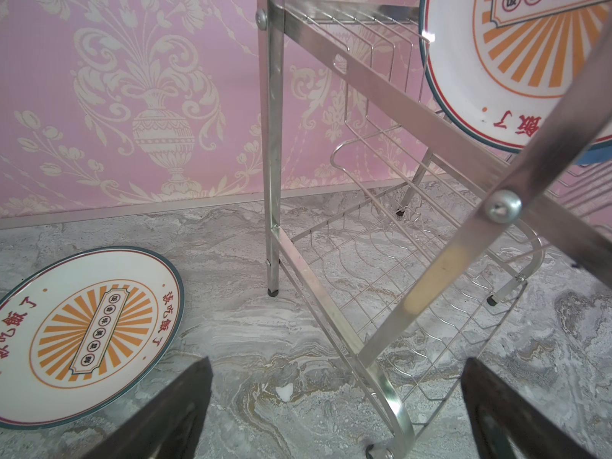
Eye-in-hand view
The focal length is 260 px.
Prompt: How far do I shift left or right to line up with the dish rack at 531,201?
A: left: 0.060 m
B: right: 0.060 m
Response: B

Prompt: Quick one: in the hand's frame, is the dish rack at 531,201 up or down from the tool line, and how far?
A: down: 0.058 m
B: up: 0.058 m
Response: B

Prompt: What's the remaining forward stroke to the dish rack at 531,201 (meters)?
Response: 0.011 m

